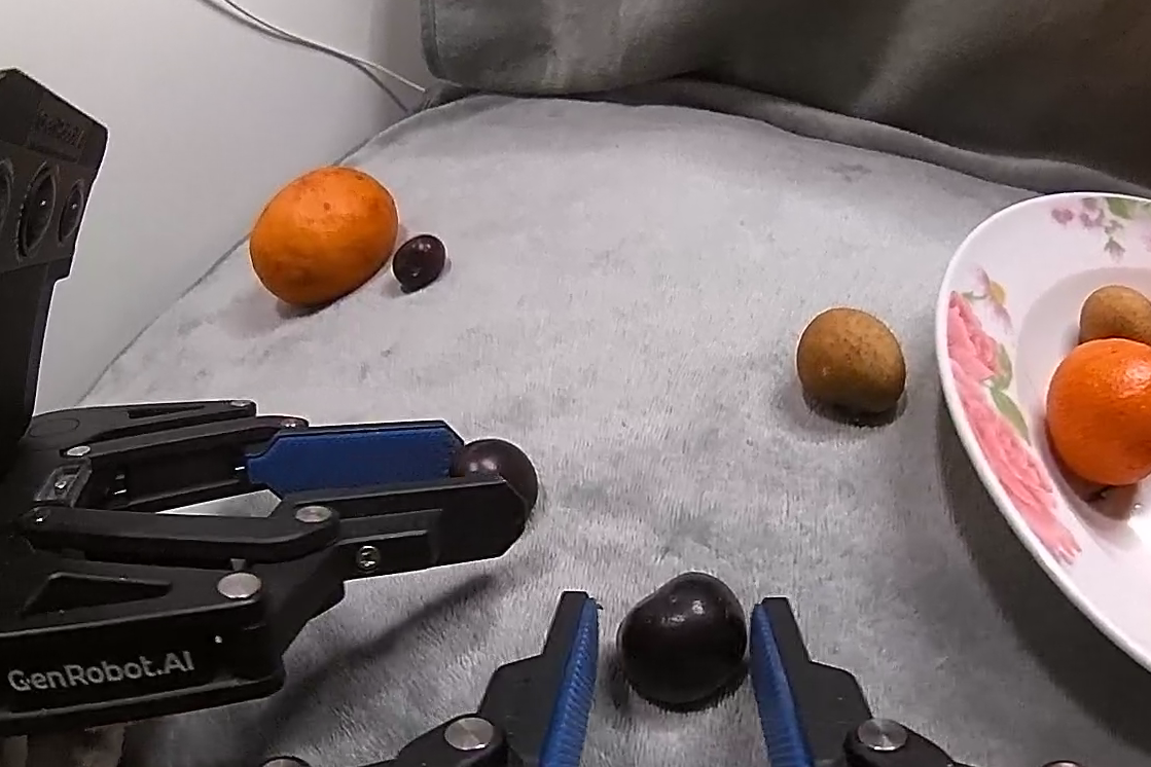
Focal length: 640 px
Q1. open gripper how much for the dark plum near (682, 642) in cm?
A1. 2.7 cm, roughly.

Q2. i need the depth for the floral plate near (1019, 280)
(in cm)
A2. Close to 15.8 cm.

